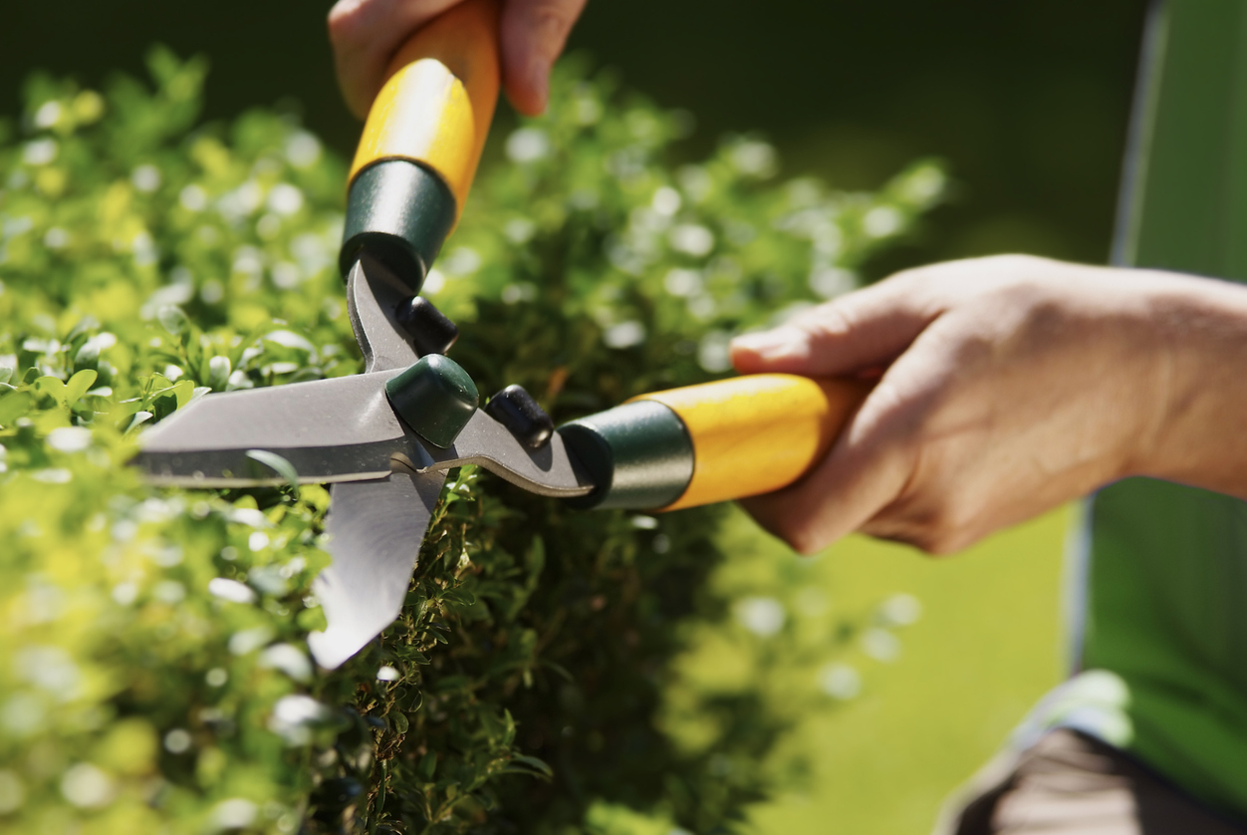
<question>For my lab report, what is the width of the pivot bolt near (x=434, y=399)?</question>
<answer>2.7 cm</answer>
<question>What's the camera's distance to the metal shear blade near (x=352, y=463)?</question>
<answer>48.7 cm</answer>
